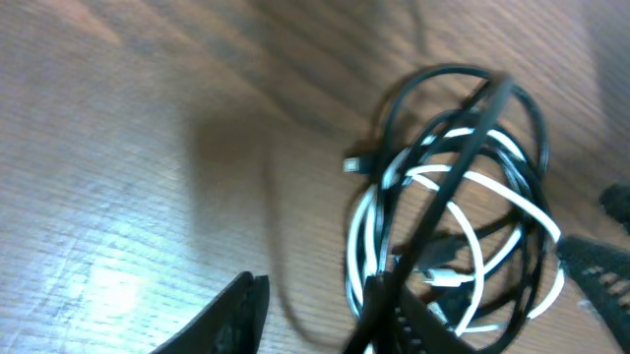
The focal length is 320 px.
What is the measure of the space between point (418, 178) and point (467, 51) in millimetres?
79

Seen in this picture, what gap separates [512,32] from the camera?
7.51 inches

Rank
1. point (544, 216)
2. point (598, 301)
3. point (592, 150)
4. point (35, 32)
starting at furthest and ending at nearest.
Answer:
1. point (592, 150)
2. point (544, 216)
3. point (598, 301)
4. point (35, 32)

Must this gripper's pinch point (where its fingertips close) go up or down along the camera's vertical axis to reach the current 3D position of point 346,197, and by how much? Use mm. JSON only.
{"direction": "up", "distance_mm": 23}

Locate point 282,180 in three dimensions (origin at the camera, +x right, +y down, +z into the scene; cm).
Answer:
(-1.7, 0.1, 15.4)

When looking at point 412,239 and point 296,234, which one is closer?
point 296,234

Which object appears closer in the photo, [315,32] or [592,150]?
[315,32]

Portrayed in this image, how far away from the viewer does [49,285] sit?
12.8cm

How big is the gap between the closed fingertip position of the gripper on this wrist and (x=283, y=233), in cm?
6.4

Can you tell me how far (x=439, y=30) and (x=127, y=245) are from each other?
18.9cm

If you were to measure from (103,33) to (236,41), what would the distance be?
0.052 m

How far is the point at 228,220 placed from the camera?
5.83 inches

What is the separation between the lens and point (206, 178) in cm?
14.3

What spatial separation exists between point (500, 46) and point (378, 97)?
0.289 feet

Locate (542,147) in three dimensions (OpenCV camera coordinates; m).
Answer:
(0.146, -0.019, 0.205)

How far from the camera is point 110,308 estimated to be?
0.136 metres

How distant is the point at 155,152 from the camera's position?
0.136 metres

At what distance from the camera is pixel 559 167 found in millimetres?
212

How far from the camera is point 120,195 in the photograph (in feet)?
0.437

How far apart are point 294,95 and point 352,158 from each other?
0.140 ft

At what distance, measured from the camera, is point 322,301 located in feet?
0.545

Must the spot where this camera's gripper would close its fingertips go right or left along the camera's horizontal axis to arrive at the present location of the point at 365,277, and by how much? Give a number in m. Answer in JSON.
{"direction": "right", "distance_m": 0.026}

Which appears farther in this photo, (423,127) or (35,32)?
(423,127)

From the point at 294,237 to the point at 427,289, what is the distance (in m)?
0.088

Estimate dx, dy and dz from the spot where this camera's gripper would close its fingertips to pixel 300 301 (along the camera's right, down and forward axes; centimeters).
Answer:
(-0.8, 2.9, 6.7)

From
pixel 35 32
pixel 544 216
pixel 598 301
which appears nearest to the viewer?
pixel 35 32

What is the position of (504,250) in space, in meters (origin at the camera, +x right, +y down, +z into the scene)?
(0.119, 0.046, 0.202)
